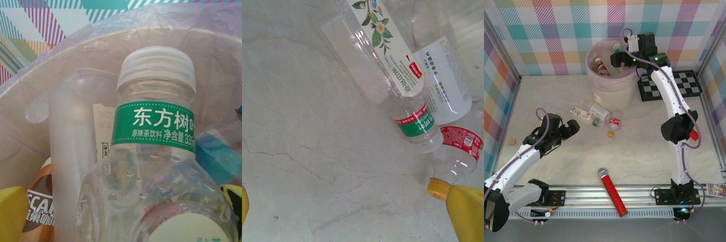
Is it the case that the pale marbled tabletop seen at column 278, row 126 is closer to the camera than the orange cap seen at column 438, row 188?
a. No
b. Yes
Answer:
b
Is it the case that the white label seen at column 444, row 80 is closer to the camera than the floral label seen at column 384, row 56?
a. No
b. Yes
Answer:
a
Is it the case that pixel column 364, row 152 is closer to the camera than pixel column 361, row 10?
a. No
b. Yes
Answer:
a
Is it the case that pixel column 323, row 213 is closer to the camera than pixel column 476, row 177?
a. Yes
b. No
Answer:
a
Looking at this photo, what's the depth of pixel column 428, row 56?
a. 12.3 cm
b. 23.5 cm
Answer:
b
